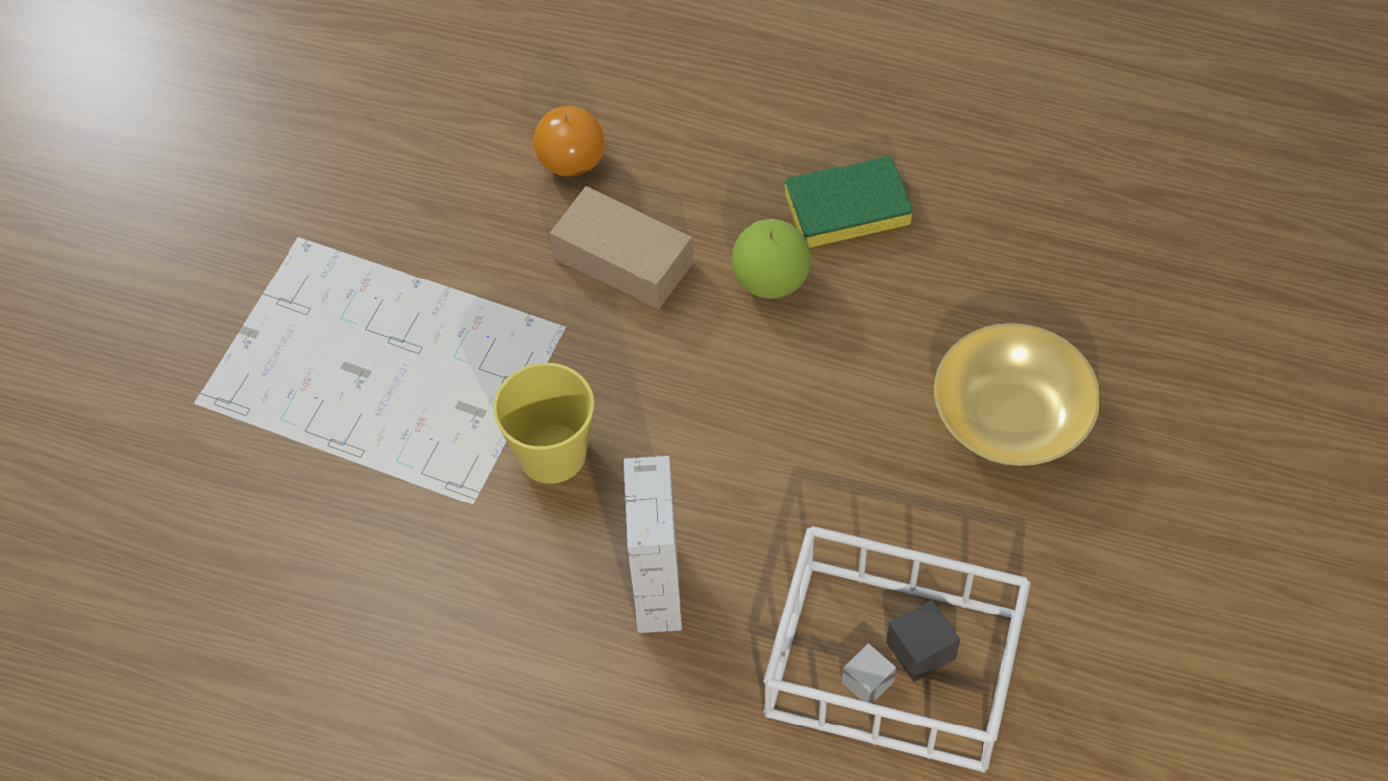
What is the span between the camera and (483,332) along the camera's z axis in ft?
6.195

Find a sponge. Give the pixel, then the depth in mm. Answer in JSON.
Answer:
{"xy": [849, 201], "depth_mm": 1927}

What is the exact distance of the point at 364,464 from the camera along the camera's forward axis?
5.958ft

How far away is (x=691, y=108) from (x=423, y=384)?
16.56 inches

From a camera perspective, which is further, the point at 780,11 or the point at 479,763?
the point at 780,11

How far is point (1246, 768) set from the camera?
1.640m

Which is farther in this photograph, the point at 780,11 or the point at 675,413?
the point at 780,11

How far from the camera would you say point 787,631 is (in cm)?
170.7

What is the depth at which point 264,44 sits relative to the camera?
2.087 meters

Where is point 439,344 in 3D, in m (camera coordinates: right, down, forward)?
(-0.247, -0.045, 1.882)

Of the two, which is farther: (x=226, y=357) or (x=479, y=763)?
(x=226, y=357)

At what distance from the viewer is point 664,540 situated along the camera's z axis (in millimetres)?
1573

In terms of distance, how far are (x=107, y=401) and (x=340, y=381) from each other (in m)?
0.224

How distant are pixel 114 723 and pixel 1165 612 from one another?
0.929 m

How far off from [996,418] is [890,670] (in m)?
0.290

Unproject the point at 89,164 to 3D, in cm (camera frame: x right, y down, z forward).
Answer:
(-62.8, -23.5, 201.0)

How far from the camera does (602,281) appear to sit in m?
1.914

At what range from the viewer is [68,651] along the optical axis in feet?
5.663

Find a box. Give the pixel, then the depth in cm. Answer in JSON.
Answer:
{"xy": [622, 247], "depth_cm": 188.1}
